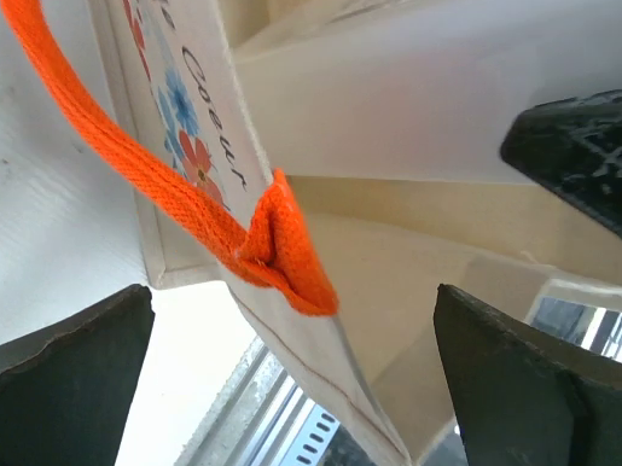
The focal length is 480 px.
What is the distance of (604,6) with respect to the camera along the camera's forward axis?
84 millimetres

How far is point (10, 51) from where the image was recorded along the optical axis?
266 millimetres

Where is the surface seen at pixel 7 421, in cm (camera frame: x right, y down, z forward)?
(-5.1, 3.2, 7.7)

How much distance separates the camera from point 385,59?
124 mm

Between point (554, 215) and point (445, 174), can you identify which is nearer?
point (445, 174)

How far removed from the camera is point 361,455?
1.492ft

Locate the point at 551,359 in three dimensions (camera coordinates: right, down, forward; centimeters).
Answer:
(4.3, 2.3, 8.5)

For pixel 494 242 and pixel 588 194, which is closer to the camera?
pixel 588 194

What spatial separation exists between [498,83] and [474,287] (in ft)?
0.350

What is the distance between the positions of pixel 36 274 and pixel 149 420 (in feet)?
0.432

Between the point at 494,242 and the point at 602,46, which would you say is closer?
the point at 602,46

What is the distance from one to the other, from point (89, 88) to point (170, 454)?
265 mm

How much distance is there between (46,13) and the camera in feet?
0.899

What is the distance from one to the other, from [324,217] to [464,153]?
159mm

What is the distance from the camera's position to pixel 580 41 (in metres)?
0.088

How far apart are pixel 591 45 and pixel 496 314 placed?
6.1 centimetres

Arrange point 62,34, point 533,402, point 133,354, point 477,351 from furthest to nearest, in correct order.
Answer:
point 62,34
point 133,354
point 477,351
point 533,402

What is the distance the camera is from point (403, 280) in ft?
0.677

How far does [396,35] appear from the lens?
0.120 m

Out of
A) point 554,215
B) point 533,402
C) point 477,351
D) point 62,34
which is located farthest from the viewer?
point 62,34

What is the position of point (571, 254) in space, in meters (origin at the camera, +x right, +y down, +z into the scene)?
(0.110, 0.009, 0.202)

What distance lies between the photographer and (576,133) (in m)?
0.086

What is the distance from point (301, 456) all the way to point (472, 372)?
0.348 metres
